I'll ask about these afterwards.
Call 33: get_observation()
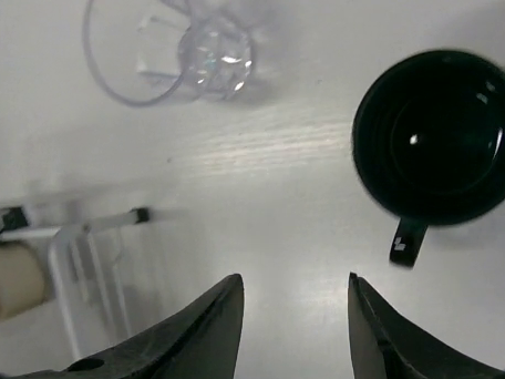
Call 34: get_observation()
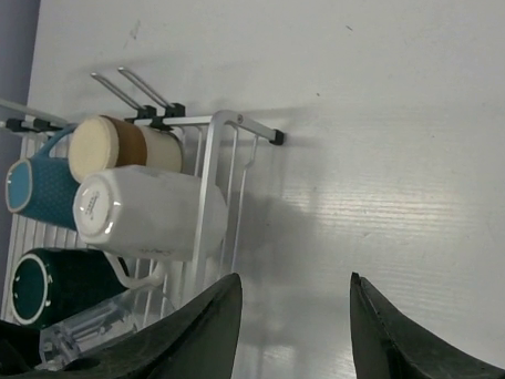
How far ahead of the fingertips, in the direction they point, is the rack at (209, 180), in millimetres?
~187 millimeters
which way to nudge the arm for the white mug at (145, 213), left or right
left
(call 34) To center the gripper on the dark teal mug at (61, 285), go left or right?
left
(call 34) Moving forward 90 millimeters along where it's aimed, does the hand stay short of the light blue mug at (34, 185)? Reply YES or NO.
YES
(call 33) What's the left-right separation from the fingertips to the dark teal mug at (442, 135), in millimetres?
right by 94 millimeters
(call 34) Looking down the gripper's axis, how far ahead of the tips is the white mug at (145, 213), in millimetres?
~146 millimeters
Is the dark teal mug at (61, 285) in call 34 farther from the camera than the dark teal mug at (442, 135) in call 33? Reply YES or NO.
YES
